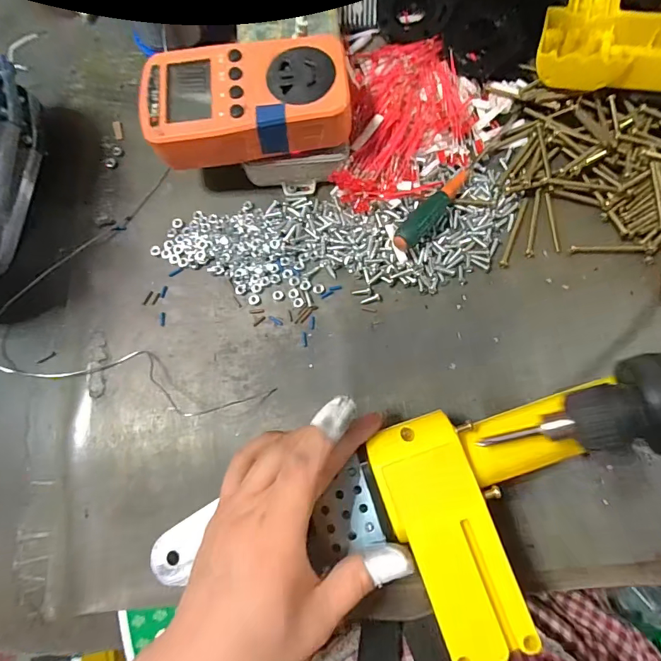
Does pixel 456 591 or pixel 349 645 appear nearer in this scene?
pixel 456 591

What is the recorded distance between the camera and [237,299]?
11.29 inches

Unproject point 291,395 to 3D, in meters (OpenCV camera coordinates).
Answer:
(-0.025, 0.043, 0.269)

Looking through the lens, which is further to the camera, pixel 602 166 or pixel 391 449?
pixel 602 166

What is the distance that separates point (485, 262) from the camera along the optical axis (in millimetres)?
283

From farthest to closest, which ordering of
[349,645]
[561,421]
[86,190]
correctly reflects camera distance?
1. [86,190]
2. [349,645]
3. [561,421]

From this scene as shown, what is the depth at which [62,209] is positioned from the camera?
0.30 meters

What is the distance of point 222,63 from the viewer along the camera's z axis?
0.25 m

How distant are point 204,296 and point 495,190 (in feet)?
0.73

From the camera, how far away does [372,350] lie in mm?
276

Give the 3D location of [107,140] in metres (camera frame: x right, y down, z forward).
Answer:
(-0.173, -0.147, 0.318)

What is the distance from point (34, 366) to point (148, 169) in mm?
163

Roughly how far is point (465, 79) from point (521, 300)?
17.7 centimetres

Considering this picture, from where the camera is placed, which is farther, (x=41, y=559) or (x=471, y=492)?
(x=41, y=559)

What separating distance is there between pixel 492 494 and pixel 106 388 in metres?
0.24

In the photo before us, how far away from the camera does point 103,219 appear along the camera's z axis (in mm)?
301

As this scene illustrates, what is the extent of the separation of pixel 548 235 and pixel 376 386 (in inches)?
6.46

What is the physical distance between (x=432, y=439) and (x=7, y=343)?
29.0cm

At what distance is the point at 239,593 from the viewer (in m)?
0.18

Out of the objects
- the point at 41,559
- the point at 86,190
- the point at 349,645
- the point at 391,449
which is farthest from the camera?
the point at 86,190

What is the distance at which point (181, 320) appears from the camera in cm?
28.6

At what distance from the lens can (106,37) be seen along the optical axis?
34.4 centimetres

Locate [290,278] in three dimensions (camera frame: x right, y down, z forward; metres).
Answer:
(-0.028, -0.036, 0.287)
